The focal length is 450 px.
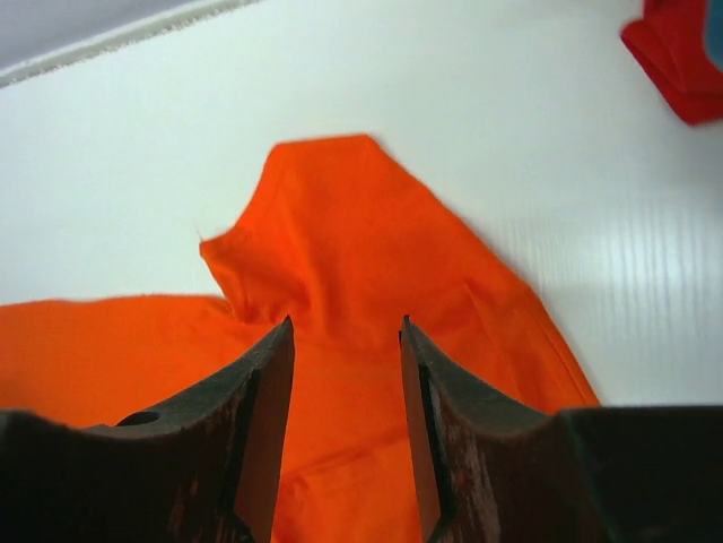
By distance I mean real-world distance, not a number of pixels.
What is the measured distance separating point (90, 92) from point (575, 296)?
44.3cm

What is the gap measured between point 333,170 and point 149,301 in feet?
0.66

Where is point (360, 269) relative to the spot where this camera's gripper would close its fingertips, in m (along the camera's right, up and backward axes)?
(0.004, 0.022, -0.143)

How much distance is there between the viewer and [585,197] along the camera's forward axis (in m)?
0.25

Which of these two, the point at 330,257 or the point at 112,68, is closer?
the point at 330,257

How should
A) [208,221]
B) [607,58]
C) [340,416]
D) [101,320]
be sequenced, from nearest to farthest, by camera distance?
1. [607,58]
2. [340,416]
3. [208,221]
4. [101,320]

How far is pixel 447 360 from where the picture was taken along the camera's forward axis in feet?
0.36

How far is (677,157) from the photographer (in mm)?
229

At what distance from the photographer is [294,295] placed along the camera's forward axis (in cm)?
31.4

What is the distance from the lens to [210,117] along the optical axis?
350mm

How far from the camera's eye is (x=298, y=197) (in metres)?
0.31

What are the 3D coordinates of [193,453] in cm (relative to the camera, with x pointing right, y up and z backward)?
(-2.5, -2.6, -6.4)

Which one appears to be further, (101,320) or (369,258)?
(101,320)

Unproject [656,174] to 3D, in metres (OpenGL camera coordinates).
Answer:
(0.155, 0.052, -0.232)

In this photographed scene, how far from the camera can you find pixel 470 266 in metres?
0.27

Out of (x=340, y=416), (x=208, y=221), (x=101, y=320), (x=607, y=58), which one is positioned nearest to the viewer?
(x=607, y=58)

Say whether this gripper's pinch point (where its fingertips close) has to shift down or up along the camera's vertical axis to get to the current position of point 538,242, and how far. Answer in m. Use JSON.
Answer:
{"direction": "up", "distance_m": 0.038}

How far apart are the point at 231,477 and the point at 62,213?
444mm

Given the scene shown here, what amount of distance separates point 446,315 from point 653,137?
0.15 meters

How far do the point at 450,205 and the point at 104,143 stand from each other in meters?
0.32

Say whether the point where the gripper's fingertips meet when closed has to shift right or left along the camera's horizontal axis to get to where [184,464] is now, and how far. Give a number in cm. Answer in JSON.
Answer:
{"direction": "left", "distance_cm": 1.9}

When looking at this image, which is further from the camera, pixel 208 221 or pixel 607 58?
pixel 208 221

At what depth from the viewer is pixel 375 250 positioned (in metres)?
0.29

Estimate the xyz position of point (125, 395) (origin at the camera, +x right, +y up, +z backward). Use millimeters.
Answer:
(-211, -107, -388)

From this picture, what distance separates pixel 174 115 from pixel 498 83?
0.26 meters

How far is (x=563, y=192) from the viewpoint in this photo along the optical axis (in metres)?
0.25

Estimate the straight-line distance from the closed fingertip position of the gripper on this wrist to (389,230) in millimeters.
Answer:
146
